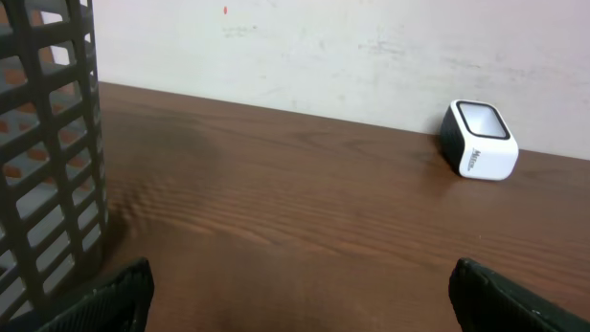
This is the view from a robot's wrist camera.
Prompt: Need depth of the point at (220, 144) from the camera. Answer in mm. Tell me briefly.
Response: The camera sees the point at (220, 144) at a depth of 463 millimetres.

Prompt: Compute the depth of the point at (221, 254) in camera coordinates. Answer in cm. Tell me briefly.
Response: The estimated depth of the point at (221, 254) from the camera is 29.7 centimetres.

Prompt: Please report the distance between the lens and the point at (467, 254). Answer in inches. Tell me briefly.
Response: The distance between the lens and the point at (467, 254) is 13.2 inches.

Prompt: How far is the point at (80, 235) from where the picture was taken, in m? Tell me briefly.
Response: From where the picture was taken, the point at (80, 235) is about 0.217 metres away.

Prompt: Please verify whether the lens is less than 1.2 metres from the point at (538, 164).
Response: Yes

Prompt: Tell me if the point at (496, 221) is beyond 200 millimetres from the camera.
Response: Yes

